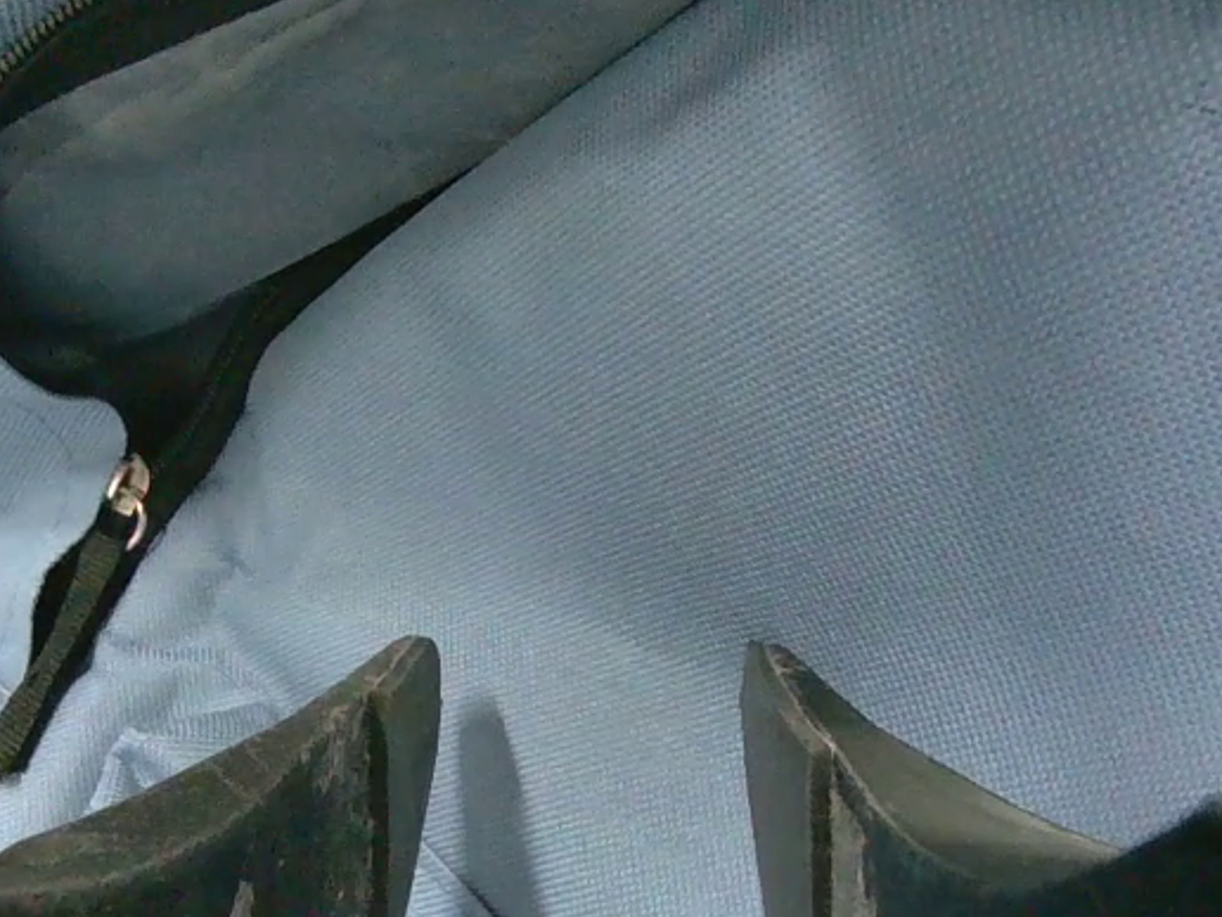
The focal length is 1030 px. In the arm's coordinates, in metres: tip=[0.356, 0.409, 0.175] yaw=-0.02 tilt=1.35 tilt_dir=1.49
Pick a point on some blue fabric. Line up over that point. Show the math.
Blue fabric: at (998, 344)
Spot straight below the gripper: (570, 697)
Error right in the image ≈ 0.037 m
Error up in the image ≈ 0.027 m
Image right, in the arm's axes = (cos(yaw), sin(yaw)) = (cos(-0.02), sin(-0.02)) = (1.000, -0.020)
Image up, in the arm's axes = (-sin(yaw), cos(yaw)) = (0.020, 1.000)
Move = error right · image right + error up · image up = 0.037 · (1.000, -0.020) + 0.027 · (0.020, 1.000) = (0.038, 0.026) m
Target = tip + move = (0.356, 0.409) + (0.038, 0.026) = (0.394, 0.435) m
Length of the move = √(0.038² + 0.026²) = 0.046 m
Lined up already (within 0.02 m)? 0.046 ≥ 0.02, so no
